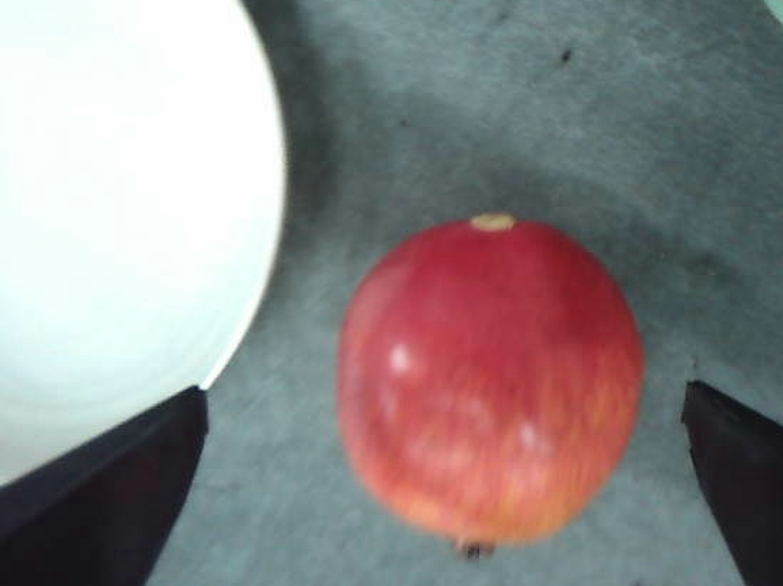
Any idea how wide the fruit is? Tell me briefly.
I'd say 7.4 cm.
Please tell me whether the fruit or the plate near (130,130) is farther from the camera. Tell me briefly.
The plate is farther.
